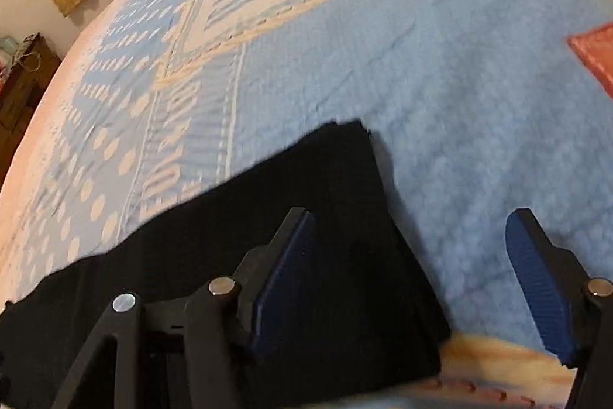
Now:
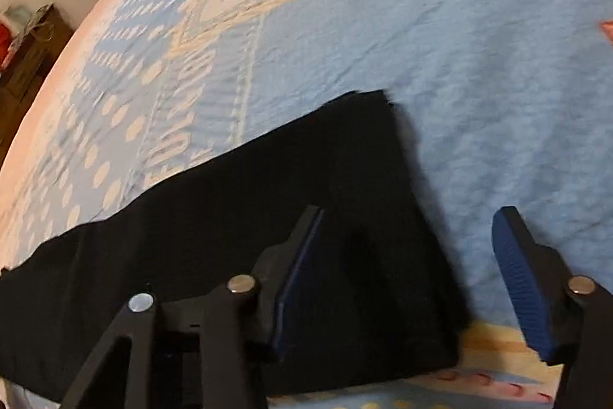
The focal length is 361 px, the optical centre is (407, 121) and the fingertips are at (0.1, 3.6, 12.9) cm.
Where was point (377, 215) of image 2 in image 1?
[358, 241]
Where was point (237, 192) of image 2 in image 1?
[229, 223]
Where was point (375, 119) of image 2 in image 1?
[354, 148]
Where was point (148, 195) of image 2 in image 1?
[144, 227]
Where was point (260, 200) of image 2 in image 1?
[250, 231]
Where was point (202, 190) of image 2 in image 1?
[196, 219]
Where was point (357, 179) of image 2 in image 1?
[338, 207]
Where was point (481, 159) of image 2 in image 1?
[454, 181]
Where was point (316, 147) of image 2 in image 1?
[299, 178]
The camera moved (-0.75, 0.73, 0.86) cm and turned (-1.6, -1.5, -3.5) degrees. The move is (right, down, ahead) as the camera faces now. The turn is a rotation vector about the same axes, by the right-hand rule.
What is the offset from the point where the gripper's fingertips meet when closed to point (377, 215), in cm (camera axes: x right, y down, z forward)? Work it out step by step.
Match in image 1: (358, 241)
Lens distortion: too large to triangulate
Depth by eye ≈ 13.3 cm
Right of the camera = (x − centre x) × depth ÷ focal length = (377 − 407) × 13.3 ÷ 361 = -1.1 cm
Down from the camera = (y − centre y) × depth ÷ focal length = (215 − 121) × 13.3 ÷ 361 = 3.5 cm
From the fingertips = (right, down, depth) − fingertips = (-1.1, 3.5, 13.3) − (0.1, 3.6, 12.9) = (-1.2, -0.1, 0.4) cm
Would the fingertips close on that exact spot? yes
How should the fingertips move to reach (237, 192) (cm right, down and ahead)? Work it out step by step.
Match in image 1: (229, 223)
Lens distortion: too large to triangulate
Depth by eye ≈ 15.8 cm
Right of the camera ≈ -8.2 cm
Down from the camera ≈ 3.5 cm
From the fingertips = (right, down, depth) − fingertips = (-8.2, 3.5, 15.8) − (0.1, 3.6, 12.9) = (-8.3, -0.1, 2.9) cm
Would the fingertips close on that exact spot? no
